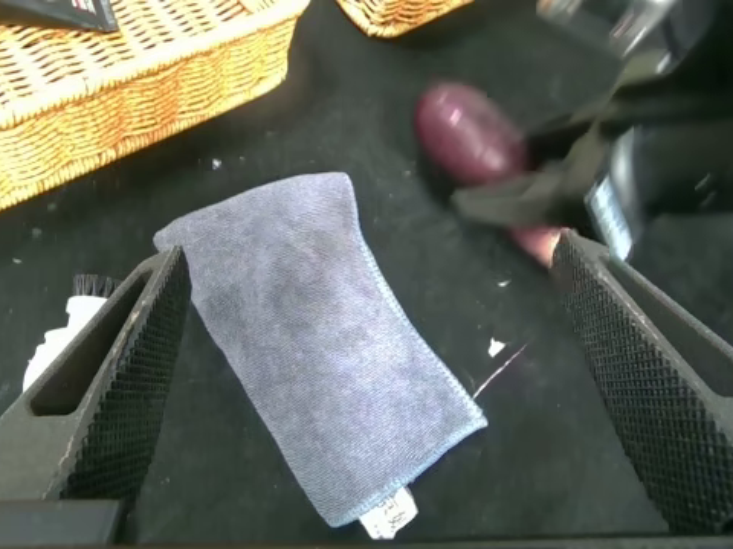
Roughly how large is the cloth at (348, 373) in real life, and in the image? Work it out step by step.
True size ≈ 16.8 cm
Opposite edges: (241, 194), (413, 480)
Size in the image = sqrt((413 - 241)^2 + (480 - 194)^2) = 334 px
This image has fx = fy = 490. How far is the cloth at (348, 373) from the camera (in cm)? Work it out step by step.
Distance = focal length * true size / size in the image = 490 * 16.8 / 334 = 24.6 cm
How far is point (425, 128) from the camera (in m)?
0.283
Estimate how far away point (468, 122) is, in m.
0.269
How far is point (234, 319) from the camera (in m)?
0.242
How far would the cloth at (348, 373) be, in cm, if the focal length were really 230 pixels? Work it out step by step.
Distance = focal length * true size / size in the image = 230 * 16.8 / 334 = 11.6 cm
